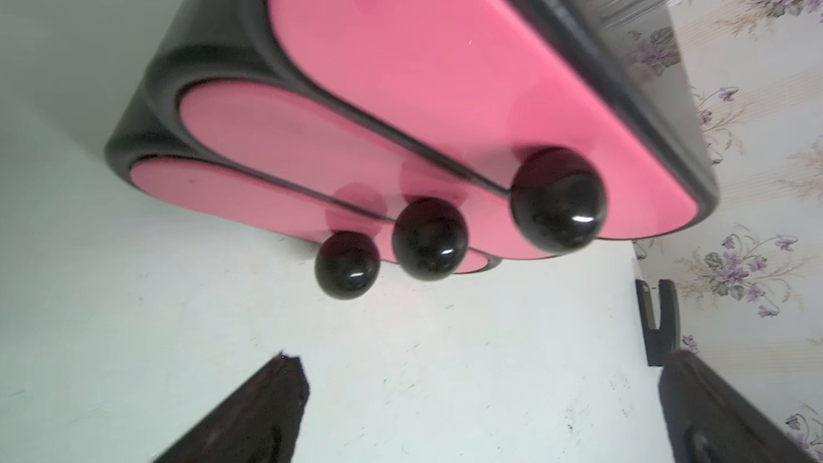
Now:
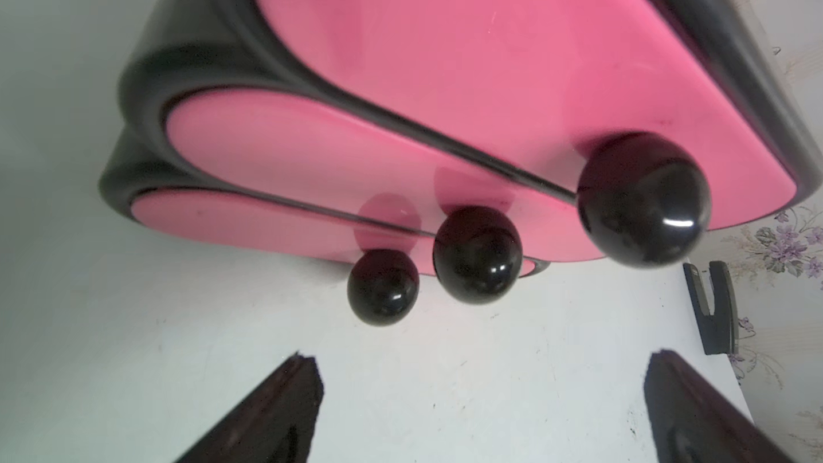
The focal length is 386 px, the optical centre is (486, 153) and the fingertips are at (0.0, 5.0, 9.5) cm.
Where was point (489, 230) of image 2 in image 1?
[441, 219]
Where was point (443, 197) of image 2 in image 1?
[406, 188]
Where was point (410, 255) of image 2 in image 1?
[373, 239]
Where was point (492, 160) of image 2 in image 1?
[448, 160]
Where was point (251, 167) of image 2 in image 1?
[245, 146]
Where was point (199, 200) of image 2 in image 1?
[193, 170]
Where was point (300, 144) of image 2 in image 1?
[288, 130]
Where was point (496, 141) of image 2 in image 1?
[450, 143]
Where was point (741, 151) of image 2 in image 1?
[637, 171]
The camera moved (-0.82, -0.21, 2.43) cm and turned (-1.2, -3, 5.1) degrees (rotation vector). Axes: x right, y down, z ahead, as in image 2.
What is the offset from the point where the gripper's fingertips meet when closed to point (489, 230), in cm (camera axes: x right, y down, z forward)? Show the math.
In image 1: (441, 219)
Lens distortion: small
With the camera's turn undone = (441, 219) rotated by (1.2, 3, -5.1) degrees = (467, 213)
Shift in x = 467 - 489 = -22 px
Pixels from centre = 467 - 486 = -19 px
Depth = (focal length × move right - pixels from centre × move ahead) / shift = (386 × (-0.82) - (-19) × 2.43) / (-22) = (-316.52 - (-46.17)) / (-22) = -270.35 / (-22) = 12.3 cm
Right of the camera ≈ 0.1 cm
Down from the camera ≈ 2.3 cm
Offset = (right, down, depth) - fingertips = (0.1, 2.3, 12.3) - (0.0, 5.0, 9.5) = (0.1, -2.7, 2.8) cm
Would closing now pinch that exact spot? no
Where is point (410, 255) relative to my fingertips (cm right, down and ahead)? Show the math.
In image 1: (373, 239)
Lens distortion: small
With the camera's turn undone = (373, 239) rotated by (1.2, 3, -5.1) degrees = (403, 238)
Shift in y = 238 - 255 = -17 px
Pixels from centre = 238 - 153 = 85 px
Depth = (focal length × move down - pixels from centre × move ahead) / shift = (386 × (-0.21) - 85 × 2.43) / (-17) = (-81.06 - 206.55) / (-17) = -287.61 / (-17) = 16.9 cm
Right of the camera ≈ -3.3 cm
Down from the camera ≈ 4.2 cm
Offset = (right, down, depth) - fingertips = (-3.3, 4.2, 16.9) - (0.0, 5.0, 9.5) = (-3.3, -0.8, 7.4) cm
Would closing now pinch that exact spot? no
